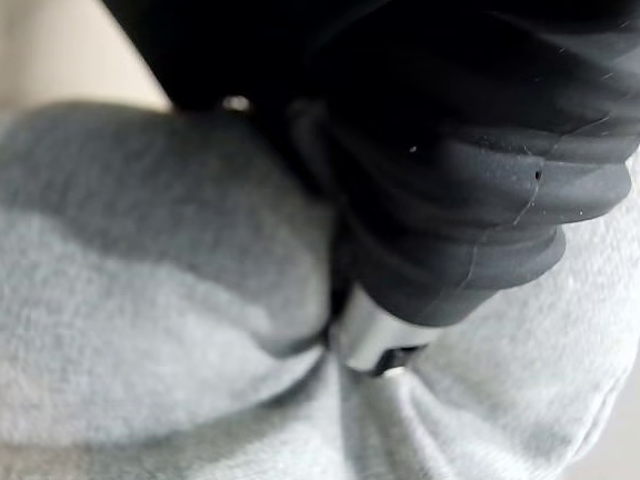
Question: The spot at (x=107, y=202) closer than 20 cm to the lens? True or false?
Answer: True.

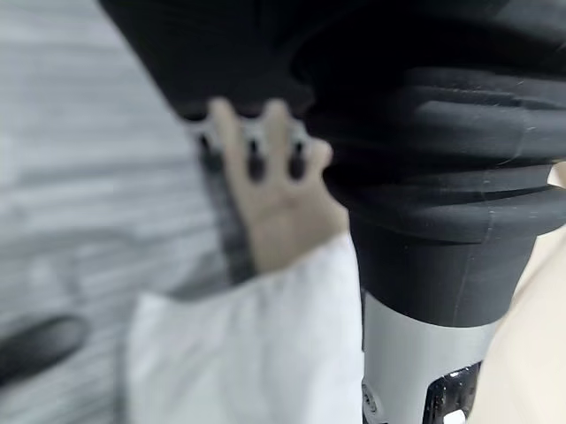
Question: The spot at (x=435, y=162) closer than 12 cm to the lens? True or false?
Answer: True.

